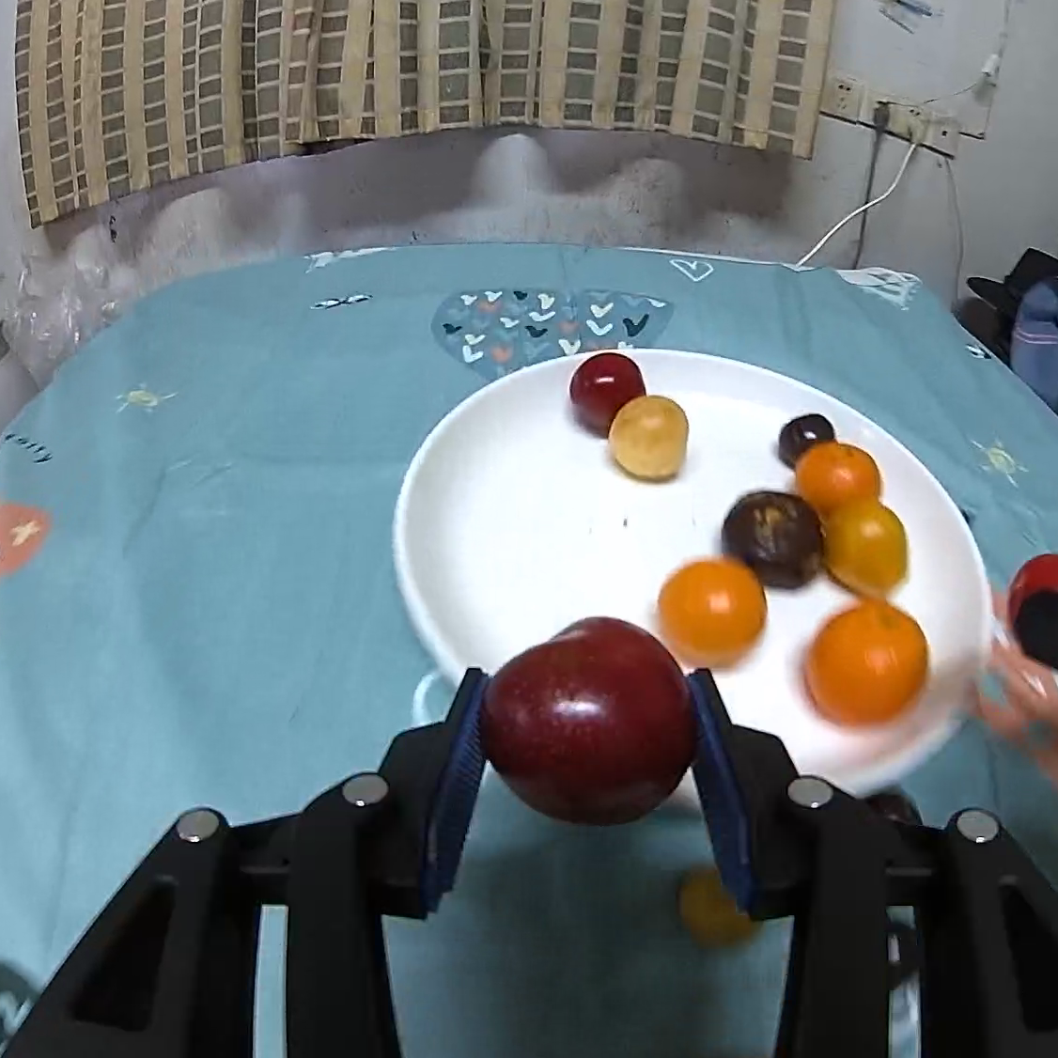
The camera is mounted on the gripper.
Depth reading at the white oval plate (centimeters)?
22.1

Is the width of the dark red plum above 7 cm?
No.

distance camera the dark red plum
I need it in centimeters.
9.2

